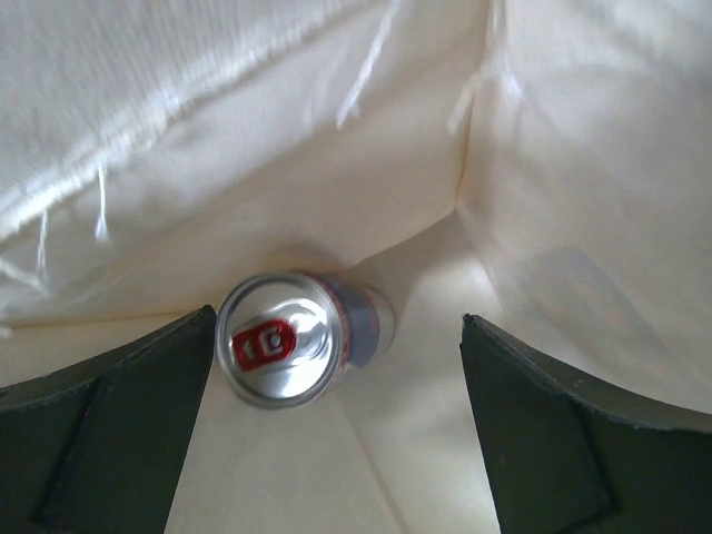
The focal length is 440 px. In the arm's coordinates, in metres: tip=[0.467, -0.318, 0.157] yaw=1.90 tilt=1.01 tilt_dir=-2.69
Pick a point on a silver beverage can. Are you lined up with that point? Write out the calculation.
Silver beverage can: at (293, 328)
Going straight down, the gripper lands at: (340, 321)
Offset right in the picture ~ -0.018 m
Offset up in the picture ~ -0.003 m
Picture right, in the arm's axes = (cos(yaw), sin(yaw)) = (cos(1.90), sin(1.90)) = (-0.323, 0.946)
Picture up, in the arm's axes = (-sin(yaw), cos(yaw)) = (-0.946, -0.323)
Move = offset right * picture right + offset up * picture up = -0.018 * (-0.323, 0.946) + (-0.003) * (-0.946, -0.323) = (0.009, -0.016) m
Goal = tip + move = (0.467, -0.318) + (0.009, -0.016) = (0.476, -0.334) m
Distance to move = sqrt(0.009**2 + (-0.016)**2) = 0.018 m
Lined up (within 0.02 m)? 0.018 < 0.02, so yes
